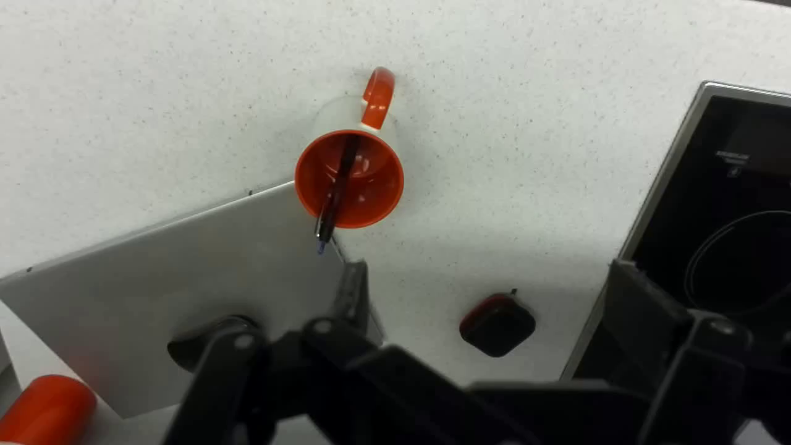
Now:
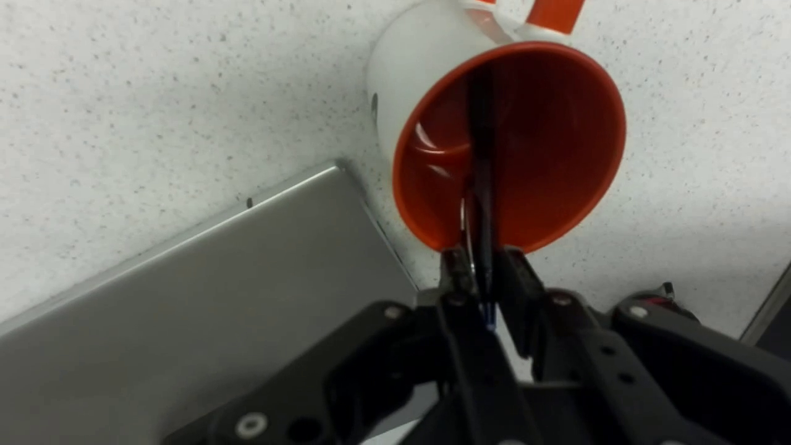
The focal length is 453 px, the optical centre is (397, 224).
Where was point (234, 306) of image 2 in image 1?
[233, 253]
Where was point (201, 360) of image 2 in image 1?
[208, 286]
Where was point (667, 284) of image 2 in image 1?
[514, 290]
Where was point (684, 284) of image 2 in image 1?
[527, 292]
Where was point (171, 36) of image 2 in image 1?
[224, 103]
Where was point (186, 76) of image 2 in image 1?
[228, 123]
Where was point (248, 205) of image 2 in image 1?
[249, 194]
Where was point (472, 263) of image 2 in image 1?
moved
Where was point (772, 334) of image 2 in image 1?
[598, 342]
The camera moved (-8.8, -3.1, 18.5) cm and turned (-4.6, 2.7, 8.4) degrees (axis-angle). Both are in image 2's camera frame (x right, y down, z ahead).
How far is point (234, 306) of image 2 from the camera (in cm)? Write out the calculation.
Same point in image 1: (233, 253)
Lens distortion: small
Corrected for the turn = (233, 253) rotated by (4.6, -2.7, -8.4) degrees = (213, 242)
Disparity in y = 242 - 306 = -64 px
Pixels from centre = 242 - 224 = 18 px
Depth = (focal length * move down - pixels from centre * move ahead) / disparity = (453 * (-3.1) - 18 * 18.5) / (-64) = (-1404.3 - 333) / (-64) = -1737.3 / (-64) = 27.1 cm
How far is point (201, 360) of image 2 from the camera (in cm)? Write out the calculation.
Same point in image 1: (208, 286)
Lens distortion: small
Corrected for the turn = (208, 286) rotated by (4.6, -2.7, -8.4) degrees = (193, 279)
Disparity in y = 279 - 360 = -81 px
Pixels from centre = 279 - 224 = 55 px
Depth = (focal length * move down - pixels from centre * move ahead) / disparity = (453 * (-3.1) - 55 * 18.5) / (-81) = (-1404.3 - 1017.5) / (-81) = -2421.8 / (-81) = 29.9 cm
